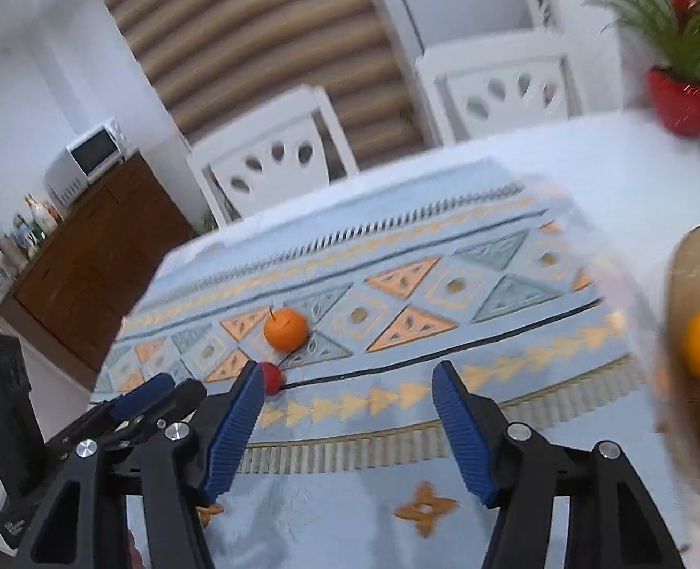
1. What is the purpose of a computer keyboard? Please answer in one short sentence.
A keyboard is used to enter text and commands into a computer.
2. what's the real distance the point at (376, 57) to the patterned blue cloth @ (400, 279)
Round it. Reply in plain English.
Roughly 156 cm in a straight line.
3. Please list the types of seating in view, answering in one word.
Chairs
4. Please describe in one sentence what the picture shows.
The picture shows a black and blue gripper above a table covered with a patterned light blue cloth, on which an orange fruit and a small red round object rest.
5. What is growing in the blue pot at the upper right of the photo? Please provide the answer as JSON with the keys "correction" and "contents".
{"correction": "The pot is red, not blue.", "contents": "a plant with green leaves"}
